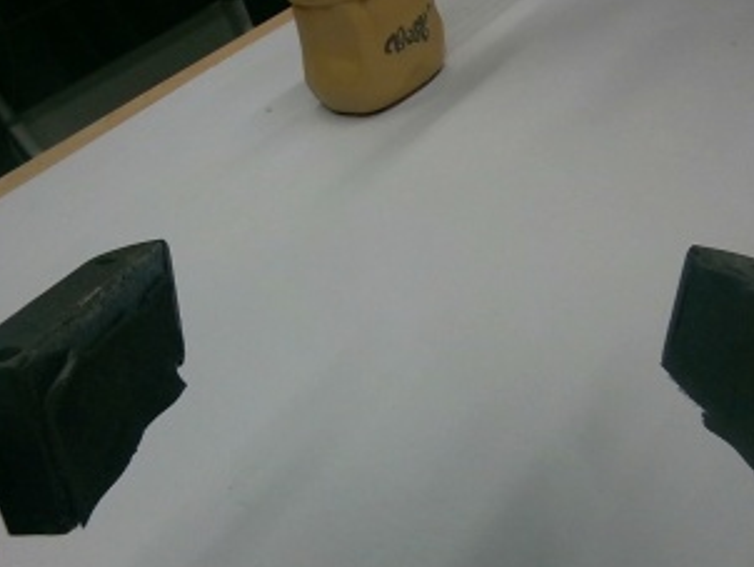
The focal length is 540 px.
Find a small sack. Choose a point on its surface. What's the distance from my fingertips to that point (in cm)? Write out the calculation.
Where the fingertips would meet: at (432, 299), depth ≈ 11.2 cm
Small sack: at (365, 51), depth ≈ 27.8 cm
Ahead = object depth - fingertip depth = 27.8 - 11.2 = 16.6 cm
Right of the fingertips ≈ -2.0 cm
Down from the fingertips ≈ -12.5 cm
Distance = √(ahead² + right² + down²) = √(16.6² + (-2.0)² + (-12.5)²) = 20.9 cm
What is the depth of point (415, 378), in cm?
17.0
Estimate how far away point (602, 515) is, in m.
0.13
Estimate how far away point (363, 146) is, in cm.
28.3
